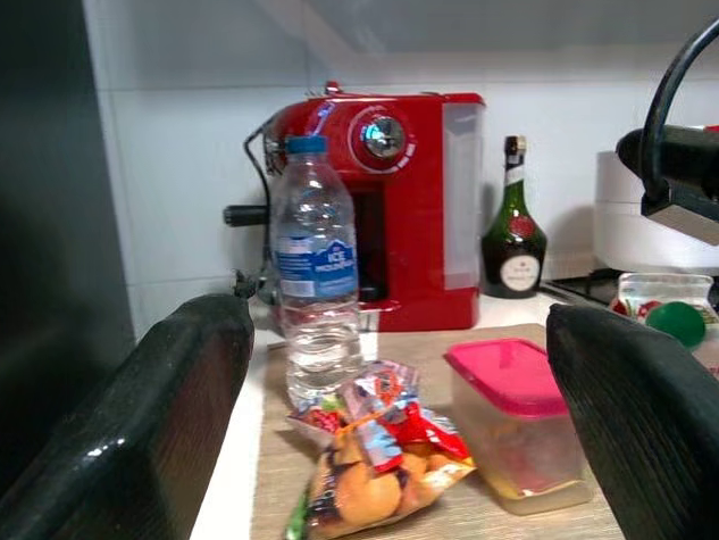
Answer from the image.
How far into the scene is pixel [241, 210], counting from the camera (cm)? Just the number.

58.0

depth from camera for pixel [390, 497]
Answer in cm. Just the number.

22.5

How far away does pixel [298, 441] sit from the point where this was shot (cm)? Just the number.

33.3

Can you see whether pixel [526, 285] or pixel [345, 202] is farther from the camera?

pixel [526, 285]

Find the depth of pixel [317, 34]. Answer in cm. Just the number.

68.0

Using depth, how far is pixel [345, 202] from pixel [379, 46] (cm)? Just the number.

46.5

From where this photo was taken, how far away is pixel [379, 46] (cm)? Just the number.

70.0

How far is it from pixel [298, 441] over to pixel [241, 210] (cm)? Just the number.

33.4

